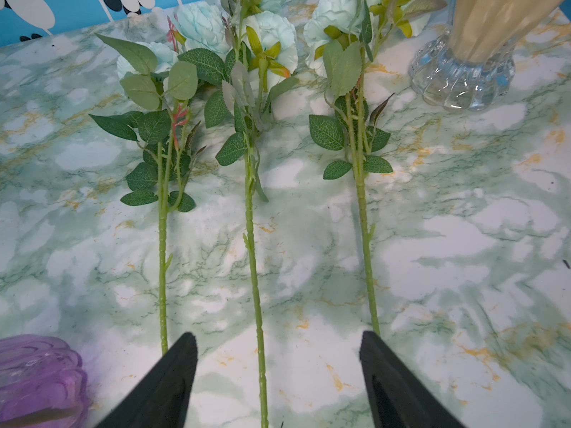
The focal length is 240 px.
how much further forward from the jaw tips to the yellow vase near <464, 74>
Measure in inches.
The approach-axis offset between the TCP and the yellow vase near <464, 74> is 7.9 in.

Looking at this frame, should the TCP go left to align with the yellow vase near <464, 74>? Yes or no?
No.

